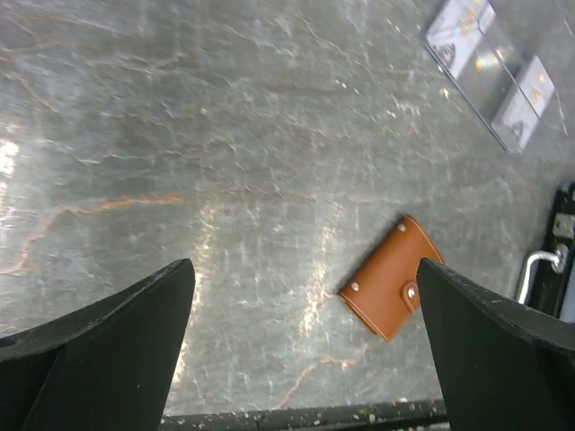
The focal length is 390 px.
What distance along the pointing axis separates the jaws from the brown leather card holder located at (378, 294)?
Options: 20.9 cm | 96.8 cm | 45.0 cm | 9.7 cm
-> 9.7 cm
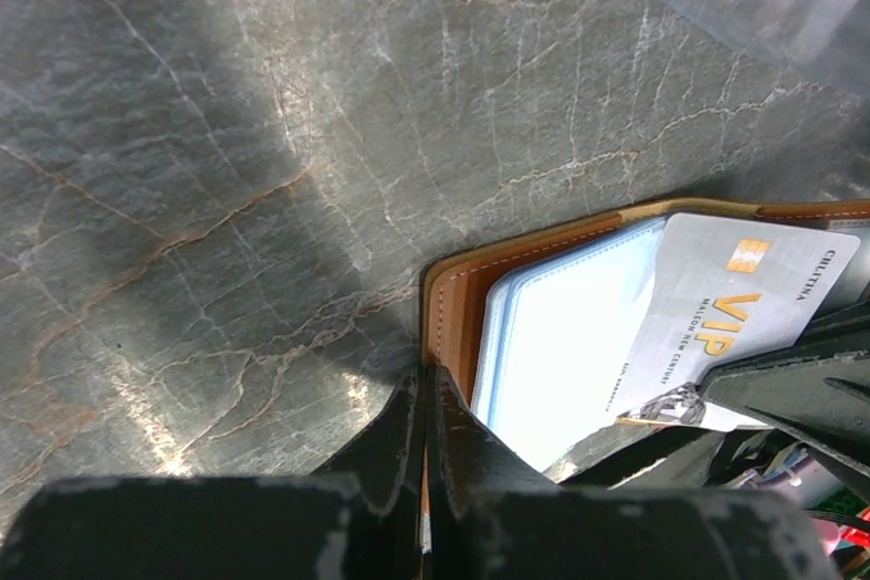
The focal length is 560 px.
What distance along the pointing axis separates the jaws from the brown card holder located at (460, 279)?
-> 1.0 cm
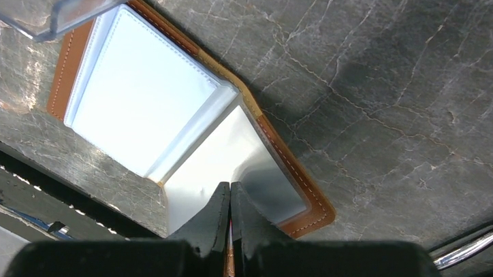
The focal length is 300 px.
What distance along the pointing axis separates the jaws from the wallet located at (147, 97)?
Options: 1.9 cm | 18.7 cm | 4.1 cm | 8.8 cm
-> 4.1 cm
